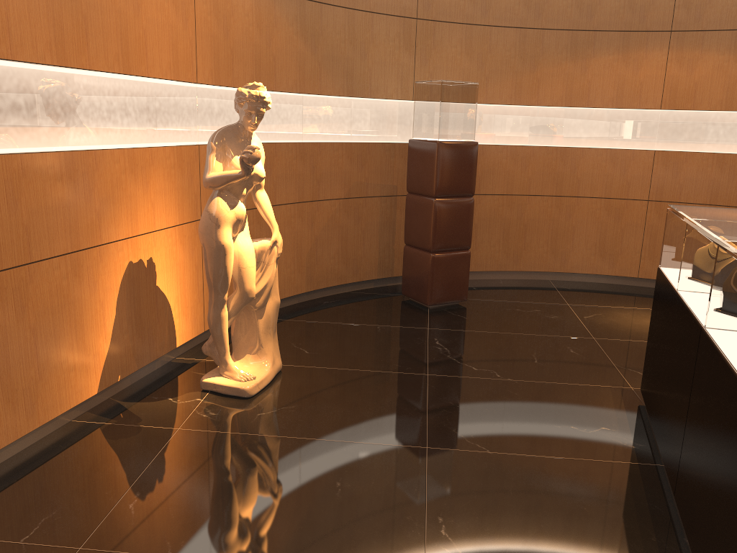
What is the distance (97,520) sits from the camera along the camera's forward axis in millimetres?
2640

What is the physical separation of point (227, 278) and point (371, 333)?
166 centimetres

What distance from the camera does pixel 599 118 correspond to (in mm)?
6588

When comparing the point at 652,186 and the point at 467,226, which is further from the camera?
the point at 652,186

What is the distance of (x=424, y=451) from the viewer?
3.29m

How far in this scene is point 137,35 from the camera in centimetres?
364

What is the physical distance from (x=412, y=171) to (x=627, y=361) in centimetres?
243

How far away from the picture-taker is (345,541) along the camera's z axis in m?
2.56

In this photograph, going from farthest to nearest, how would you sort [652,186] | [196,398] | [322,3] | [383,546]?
[652,186], [322,3], [196,398], [383,546]

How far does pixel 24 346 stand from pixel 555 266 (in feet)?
17.8

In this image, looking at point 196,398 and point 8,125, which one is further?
point 196,398

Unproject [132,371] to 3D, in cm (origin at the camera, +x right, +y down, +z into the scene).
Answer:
(-144, 58, 389)

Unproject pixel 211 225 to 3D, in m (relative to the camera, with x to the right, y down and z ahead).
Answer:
(-0.89, -0.29, 3.62)

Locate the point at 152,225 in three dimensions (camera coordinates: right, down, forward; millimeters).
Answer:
(-1334, -318, 3949)

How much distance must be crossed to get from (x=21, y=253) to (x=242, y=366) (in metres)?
1.53

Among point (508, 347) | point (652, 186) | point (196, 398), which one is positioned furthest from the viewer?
point (652, 186)

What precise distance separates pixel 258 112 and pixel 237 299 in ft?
3.65

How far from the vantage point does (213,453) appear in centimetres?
319

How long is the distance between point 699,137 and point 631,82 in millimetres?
864

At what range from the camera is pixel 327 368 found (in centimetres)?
434

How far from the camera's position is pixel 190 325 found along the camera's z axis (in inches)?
177

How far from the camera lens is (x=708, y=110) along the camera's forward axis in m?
6.30

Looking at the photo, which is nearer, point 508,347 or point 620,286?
point 508,347
